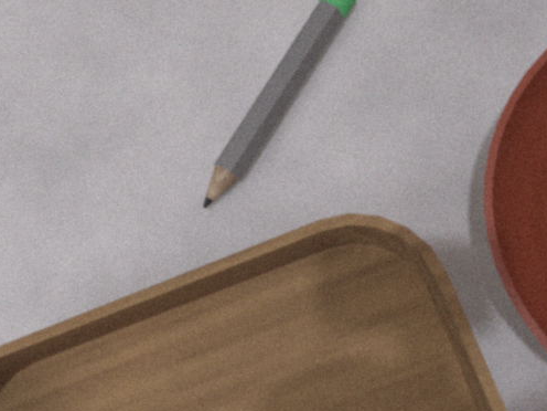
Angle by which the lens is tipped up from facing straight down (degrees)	17
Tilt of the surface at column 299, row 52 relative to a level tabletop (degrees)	1
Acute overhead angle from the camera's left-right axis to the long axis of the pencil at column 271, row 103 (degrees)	57
